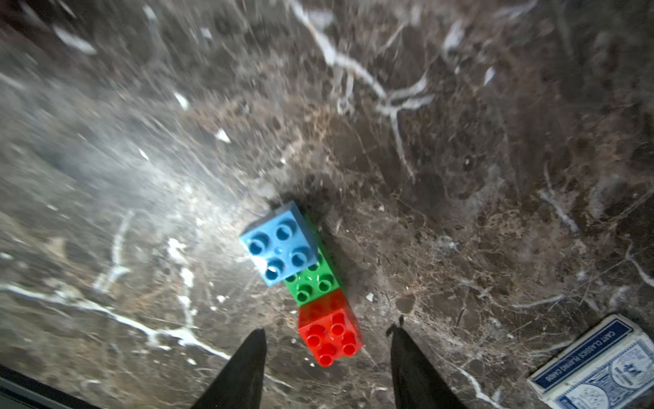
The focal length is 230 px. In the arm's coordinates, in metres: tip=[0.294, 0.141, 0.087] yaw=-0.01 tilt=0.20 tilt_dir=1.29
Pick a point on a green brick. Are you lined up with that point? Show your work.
Green brick: pixel (316, 280)
Going straight down, the gripper lands at: (320, 271)
Error right in the image: about -0.002 m
Error up in the image: about -0.007 m
Image right, in the arm's axes = (cos(yaw), sin(yaw)) = (cos(-0.01), sin(-0.01)) = (1.000, -0.010)
Image up, in the arm's axes = (-sin(yaw), cos(yaw)) = (0.010, 1.000)
Move = error right * image right + error up * image up = -0.002 * (1.000, -0.010) + (-0.007) * (0.010, 1.000) = (-0.002, -0.007) m
Target = tip + move = (0.294, 0.141) + (-0.002, -0.007) = (0.292, 0.134) m
Distance to move = sqrt((-0.002)^2 + (-0.007)^2) = 0.007 m
Lined up (within 0.02 m)? 0.007 < 0.02, so yes
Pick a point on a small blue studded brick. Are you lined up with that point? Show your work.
Small blue studded brick: pixel (280, 243)
Going straight down, the gripper lands at: (320, 271)
Error right in the image: about -0.021 m
Error up in the image: about 0.026 m
Image right, in the arm's axes = (cos(yaw), sin(yaw)) = (cos(-0.01), sin(-0.01)) = (1.000, -0.010)
Image up, in the arm's axes = (-sin(yaw), cos(yaw)) = (0.010, 1.000)
Move = error right * image right + error up * image up = -0.021 * (1.000, -0.010) + 0.026 * (0.010, 1.000) = (-0.021, 0.026) m
Target = tip + move = (0.294, 0.141) + (-0.021, 0.026) = (0.273, 0.167) m
Distance to move = sqrt((-0.021)^2 + 0.026^2) = 0.033 m
Lined up (within 0.02 m)? 0.033 >= 0.02, so no
